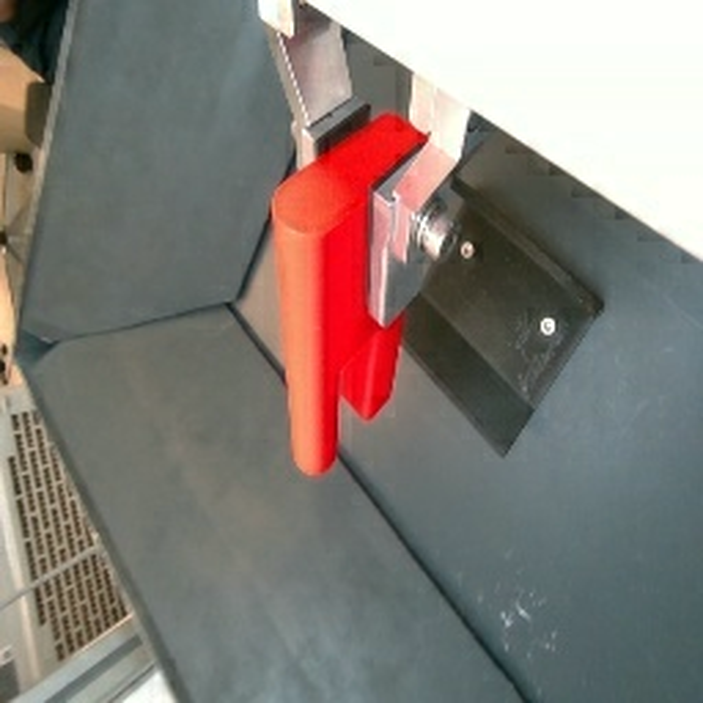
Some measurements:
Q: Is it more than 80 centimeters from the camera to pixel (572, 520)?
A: no
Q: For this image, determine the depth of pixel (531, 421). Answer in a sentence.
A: The range from the camera to pixel (531, 421) is 33.8 centimeters.
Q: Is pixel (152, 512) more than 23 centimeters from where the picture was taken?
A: yes
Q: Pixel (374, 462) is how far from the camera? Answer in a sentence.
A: Pixel (374, 462) sits 41.5 centimeters from the camera.
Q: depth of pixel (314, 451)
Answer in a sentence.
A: The distance from the camera to pixel (314, 451) is 16.4 centimeters.
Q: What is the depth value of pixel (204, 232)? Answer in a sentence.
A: In camera coordinates, pixel (204, 232) has a depth of 45.1 centimeters.
